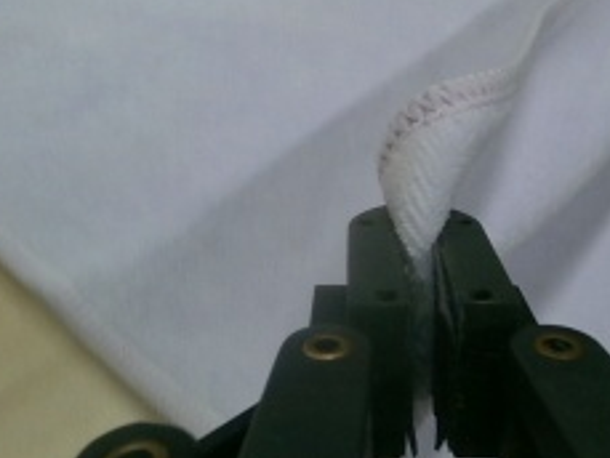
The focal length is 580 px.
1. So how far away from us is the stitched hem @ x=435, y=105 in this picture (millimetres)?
125
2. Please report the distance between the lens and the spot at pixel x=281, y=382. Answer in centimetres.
6.5
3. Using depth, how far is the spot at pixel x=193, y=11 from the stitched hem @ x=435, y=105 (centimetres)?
17.4
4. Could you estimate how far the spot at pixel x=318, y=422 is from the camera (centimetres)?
5.9
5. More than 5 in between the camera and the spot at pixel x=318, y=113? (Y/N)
Y
